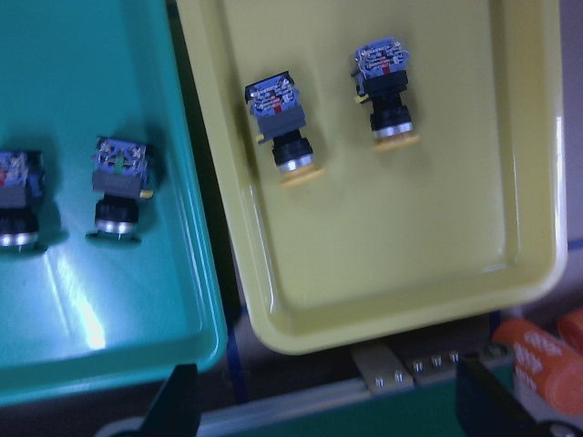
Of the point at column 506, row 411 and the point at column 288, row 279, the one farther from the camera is the point at column 288, row 279.
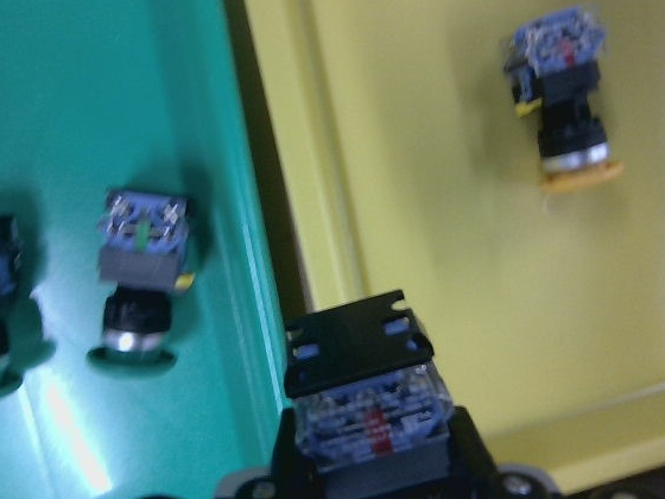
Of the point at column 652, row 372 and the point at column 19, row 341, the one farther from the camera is the point at column 652, row 372.
